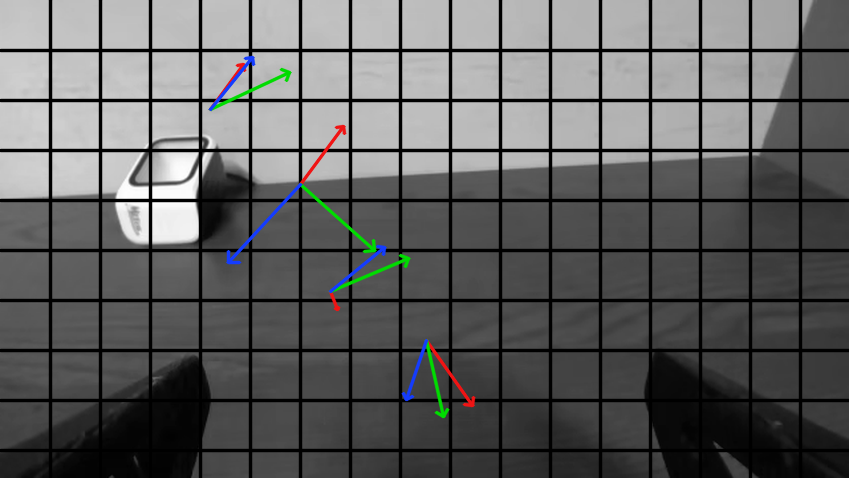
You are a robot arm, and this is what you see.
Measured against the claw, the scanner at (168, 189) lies left.
